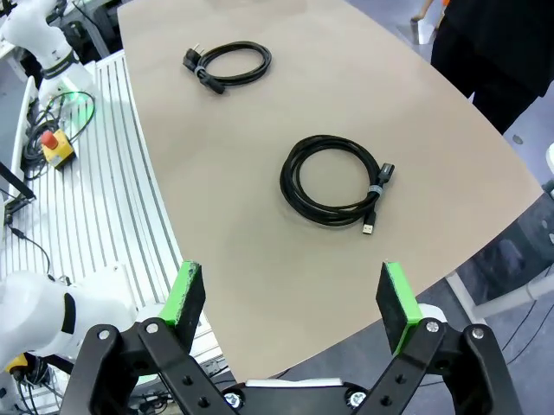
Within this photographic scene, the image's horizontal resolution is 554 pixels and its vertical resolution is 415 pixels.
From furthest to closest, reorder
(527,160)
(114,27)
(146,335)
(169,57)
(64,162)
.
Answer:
(114,27)
(527,160)
(64,162)
(169,57)
(146,335)

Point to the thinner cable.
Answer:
(334,181)

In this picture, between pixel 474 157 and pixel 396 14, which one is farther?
pixel 396 14

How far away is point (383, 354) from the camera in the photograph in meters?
1.125

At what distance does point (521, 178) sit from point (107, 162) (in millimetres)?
901

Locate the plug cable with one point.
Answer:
[229,64]

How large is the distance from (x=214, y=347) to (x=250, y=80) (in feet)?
1.608

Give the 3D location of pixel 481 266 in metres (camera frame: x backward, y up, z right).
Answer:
(-1.183, -0.235, 0.911)

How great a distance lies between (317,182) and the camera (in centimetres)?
45.6

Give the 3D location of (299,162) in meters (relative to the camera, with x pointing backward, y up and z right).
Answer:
(-0.466, 0.078, 0.031)

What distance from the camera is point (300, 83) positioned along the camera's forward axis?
0.554 m

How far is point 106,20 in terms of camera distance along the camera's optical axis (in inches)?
74.74

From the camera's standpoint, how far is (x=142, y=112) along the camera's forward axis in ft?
1.815

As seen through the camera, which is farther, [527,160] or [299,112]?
[527,160]

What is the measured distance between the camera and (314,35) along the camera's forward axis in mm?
629

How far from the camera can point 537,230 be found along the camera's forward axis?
0.861 m

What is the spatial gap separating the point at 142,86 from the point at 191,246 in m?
0.401

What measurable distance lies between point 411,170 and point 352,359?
93.5 centimetres

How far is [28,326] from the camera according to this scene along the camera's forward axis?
0.270m
